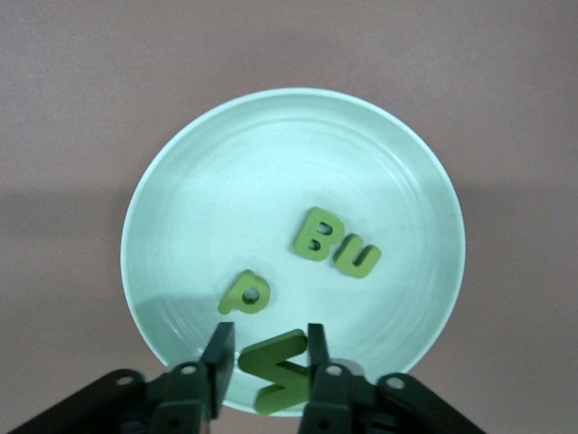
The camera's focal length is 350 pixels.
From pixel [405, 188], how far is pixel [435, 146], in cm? 3.4
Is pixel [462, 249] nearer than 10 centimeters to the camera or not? No
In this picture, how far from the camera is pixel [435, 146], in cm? 21.4
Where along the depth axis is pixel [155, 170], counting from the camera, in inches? 7.3
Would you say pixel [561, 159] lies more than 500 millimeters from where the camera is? No
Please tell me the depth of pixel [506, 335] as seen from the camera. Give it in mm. 246
